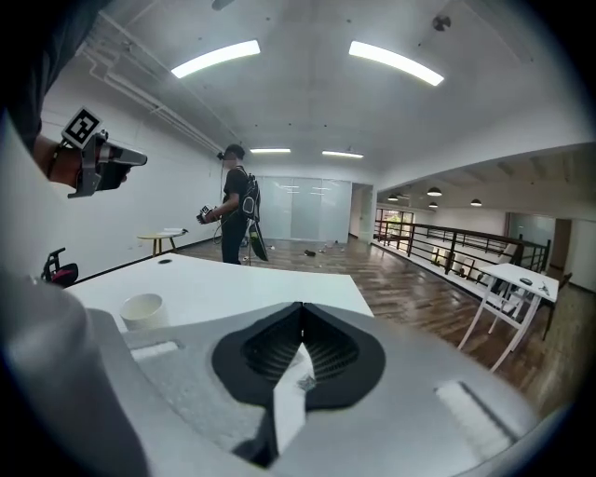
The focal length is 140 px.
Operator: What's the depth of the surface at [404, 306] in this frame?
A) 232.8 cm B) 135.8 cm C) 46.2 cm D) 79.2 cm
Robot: B
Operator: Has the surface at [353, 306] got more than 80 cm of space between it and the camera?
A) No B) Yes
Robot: A
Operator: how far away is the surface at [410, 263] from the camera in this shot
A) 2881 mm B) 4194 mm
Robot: A
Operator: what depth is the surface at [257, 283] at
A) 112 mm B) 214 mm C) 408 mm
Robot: C
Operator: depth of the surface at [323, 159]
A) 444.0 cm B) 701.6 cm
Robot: A
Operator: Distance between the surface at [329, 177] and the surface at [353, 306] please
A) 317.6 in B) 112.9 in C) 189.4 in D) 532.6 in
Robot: C
